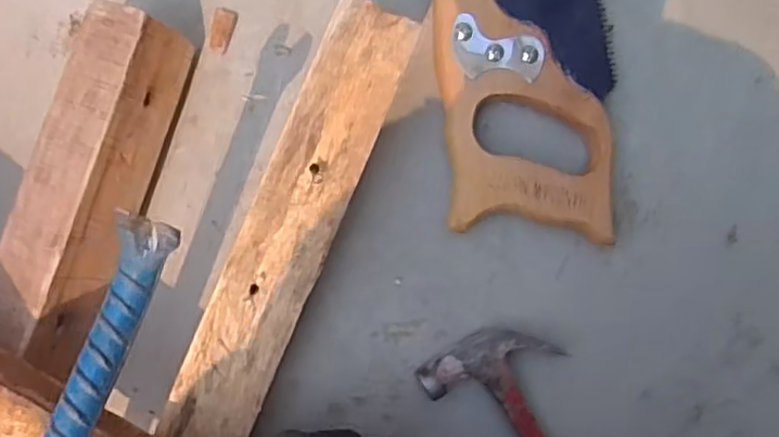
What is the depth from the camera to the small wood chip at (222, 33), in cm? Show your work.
Edges: (228, 9), (214, 52)
True size across the line of sight ≈ 3.1 cm
Size in pixels = sqrt((228 - 214)^2 + (52 - 9)^2) = 45 px
Focal length ≈ 680 px
Distance = focal length * true size / size in pixels = 680 * 3.1 / 45 = 46.8 cm
